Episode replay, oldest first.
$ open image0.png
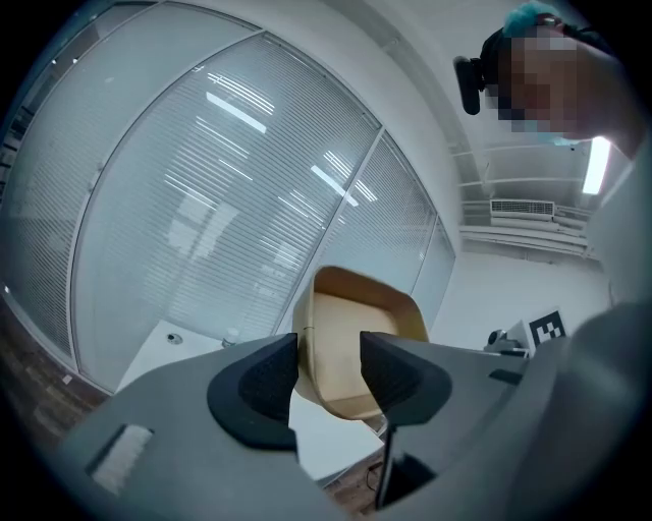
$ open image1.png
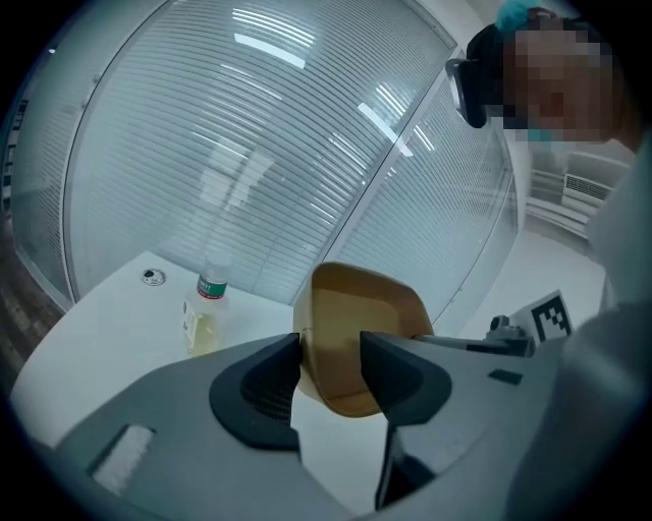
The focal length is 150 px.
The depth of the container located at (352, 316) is 13.8cm.
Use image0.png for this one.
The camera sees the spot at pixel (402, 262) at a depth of 118.8cm.
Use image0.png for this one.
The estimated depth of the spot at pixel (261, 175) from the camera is 58.8cm.
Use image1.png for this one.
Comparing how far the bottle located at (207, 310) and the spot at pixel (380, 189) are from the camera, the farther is the spot at pixel (380, 189).
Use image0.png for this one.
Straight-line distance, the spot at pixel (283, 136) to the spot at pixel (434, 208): 152.1cm.
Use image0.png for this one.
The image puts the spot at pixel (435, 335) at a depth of 173.1cm.
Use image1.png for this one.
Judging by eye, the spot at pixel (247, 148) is 32.0cm from the camera.
